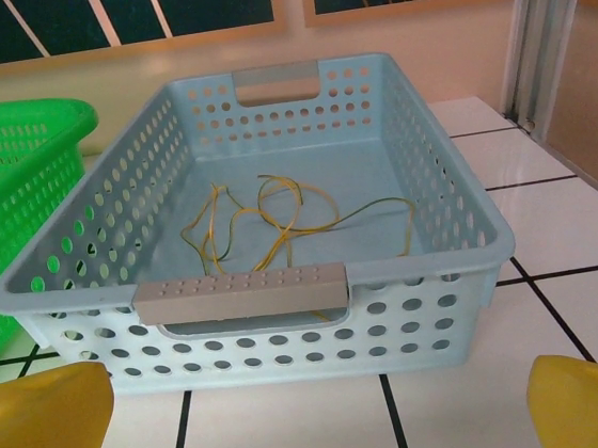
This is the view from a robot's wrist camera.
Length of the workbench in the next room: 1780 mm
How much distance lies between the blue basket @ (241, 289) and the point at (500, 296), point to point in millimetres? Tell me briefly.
Looks like 163 mm.
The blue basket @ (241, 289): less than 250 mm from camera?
yes
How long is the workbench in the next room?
The workbench in the next room is 1780 mm long.
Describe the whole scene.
A pale blue-grey basket with holes in its sides and grey handles sits on white tiles with dark grout lines, holding some tangled yellow-green wires. Part of a bright green basket is visible on the left, and a beige wall with dark panels is behind. Two yellow gripper fingertips show at the bottom corners.
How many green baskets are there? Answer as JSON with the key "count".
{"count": 1}
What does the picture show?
A pale blue-grey plastic basket with thin yellow and green wires inside sits on a white tiled surface, next to a bright green basket.
